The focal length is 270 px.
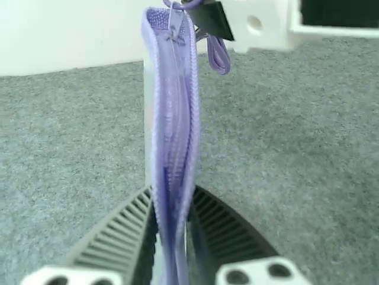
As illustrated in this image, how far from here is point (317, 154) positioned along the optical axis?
1.228ft

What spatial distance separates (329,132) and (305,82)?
4.61 inches

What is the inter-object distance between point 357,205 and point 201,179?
7.65 inches

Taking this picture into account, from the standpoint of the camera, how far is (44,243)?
0.892ft

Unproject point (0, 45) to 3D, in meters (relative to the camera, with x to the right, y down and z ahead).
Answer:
(-0.273, -0.141, 0.387)

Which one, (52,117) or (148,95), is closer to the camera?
(52,117)

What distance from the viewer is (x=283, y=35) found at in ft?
0.414

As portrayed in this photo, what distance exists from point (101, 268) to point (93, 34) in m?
0.420

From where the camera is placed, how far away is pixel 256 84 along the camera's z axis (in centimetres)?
46.1

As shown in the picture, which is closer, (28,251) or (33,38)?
(28,251)

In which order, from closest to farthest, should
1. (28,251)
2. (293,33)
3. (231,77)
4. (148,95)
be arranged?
(293,33), (28,251), (148,95), (231,77)

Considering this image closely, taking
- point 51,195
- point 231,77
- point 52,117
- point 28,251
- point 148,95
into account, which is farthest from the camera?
point 231,77

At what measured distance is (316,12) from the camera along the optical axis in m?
0.110

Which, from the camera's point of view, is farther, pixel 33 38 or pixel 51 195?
pixel 33 38

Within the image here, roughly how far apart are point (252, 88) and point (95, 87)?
0.256 meters

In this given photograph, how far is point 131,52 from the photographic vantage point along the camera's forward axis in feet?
1.527

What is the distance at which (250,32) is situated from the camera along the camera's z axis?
0.138 meters

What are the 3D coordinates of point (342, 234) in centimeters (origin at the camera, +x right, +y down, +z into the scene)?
(17.4, 10.4, 30.4)

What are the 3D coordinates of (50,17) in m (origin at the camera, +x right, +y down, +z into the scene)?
(-0.199, -0.178, 0.384)

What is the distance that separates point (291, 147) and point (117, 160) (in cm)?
23.8

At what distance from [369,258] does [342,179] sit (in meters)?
0.100

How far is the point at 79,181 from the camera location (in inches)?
12.56

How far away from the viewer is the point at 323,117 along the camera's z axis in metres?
0.424
